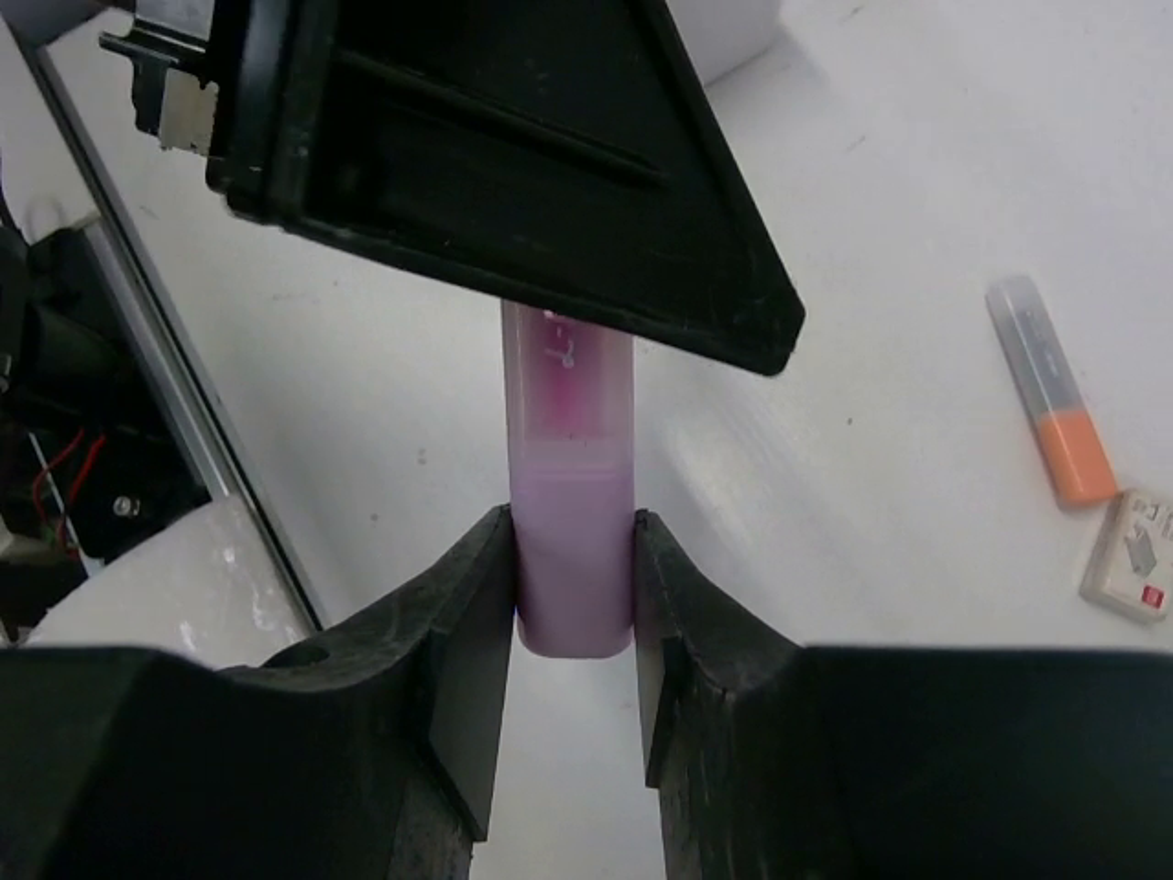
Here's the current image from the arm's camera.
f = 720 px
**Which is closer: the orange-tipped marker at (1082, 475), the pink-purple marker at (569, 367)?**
The pink-purple marker

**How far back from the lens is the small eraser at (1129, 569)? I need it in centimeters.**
32.0 cm

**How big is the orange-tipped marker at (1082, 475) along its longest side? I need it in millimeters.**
117 mm

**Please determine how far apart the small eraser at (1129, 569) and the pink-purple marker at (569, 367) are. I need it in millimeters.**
316 mm

